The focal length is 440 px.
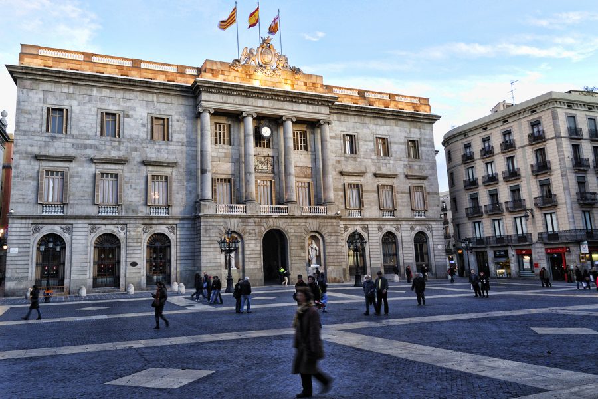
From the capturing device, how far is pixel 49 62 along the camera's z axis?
31953 mm

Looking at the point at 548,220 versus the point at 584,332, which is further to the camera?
the point at 548,220

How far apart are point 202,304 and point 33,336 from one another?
31.0 ft

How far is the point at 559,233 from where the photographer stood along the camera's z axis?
40531 millimetres

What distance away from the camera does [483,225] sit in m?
48.3

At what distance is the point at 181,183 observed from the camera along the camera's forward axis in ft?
113

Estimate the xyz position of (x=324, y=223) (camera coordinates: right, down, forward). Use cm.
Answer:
(216, 199, 3691)

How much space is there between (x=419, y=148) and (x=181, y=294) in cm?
2834

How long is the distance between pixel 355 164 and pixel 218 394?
35.4 metres

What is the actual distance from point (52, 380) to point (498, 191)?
153 ft

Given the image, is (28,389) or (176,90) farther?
(176,90)

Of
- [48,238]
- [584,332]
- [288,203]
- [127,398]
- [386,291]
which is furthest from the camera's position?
[288,203]

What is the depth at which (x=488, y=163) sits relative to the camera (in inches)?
1898

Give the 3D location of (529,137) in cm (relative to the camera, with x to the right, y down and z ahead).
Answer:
(2305, -620, 4362)

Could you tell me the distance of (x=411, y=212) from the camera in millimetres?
42812

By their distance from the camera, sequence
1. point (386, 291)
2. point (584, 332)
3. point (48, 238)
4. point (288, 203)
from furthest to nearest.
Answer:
point (288, 203)
point (48, 238)
point (386, 291)
point (584, 332)

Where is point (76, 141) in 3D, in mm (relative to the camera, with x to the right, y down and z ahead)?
(-16358, -4266, 32062)

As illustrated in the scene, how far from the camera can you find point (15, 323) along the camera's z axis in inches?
651

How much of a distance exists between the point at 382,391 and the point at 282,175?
31.2 meters

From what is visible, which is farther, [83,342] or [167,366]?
[83,342]

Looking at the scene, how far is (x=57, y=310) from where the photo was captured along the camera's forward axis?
2114cm

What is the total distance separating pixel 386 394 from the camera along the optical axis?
6.70 meters

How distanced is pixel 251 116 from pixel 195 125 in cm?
467
